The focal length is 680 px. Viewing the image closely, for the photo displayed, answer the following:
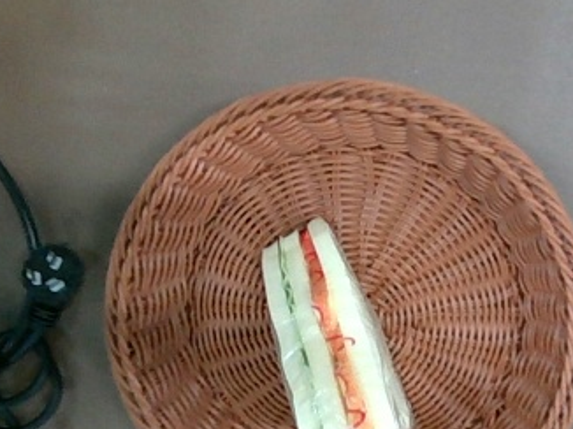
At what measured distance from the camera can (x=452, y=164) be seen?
0.402 m

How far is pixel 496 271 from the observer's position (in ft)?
1.377

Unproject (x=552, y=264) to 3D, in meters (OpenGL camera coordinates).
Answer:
(0.154, -0.028, -0.376)

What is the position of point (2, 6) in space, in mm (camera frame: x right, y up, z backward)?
(-173, 127, -473)

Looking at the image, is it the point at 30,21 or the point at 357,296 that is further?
the point at 30,21

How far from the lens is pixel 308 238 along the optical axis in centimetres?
41.3

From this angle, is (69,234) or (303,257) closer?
(303,257)

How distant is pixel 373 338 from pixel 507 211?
112mm

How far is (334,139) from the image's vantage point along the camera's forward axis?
1.382 ft

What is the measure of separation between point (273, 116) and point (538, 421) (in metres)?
0.240

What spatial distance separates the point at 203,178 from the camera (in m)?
0.421

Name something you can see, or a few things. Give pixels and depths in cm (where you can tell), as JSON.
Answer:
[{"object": "basket", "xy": [500, 298], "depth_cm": 42.0}, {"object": "clear-wrapped triangular sandwich", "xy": [333, 357]}]

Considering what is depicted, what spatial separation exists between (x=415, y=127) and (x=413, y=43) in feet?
0.234

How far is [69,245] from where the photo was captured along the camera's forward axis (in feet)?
1.597

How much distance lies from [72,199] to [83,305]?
7.2 centimetres

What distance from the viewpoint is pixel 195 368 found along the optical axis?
46.5cm

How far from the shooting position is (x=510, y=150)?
365mm

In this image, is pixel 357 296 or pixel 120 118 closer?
pixel 357 296
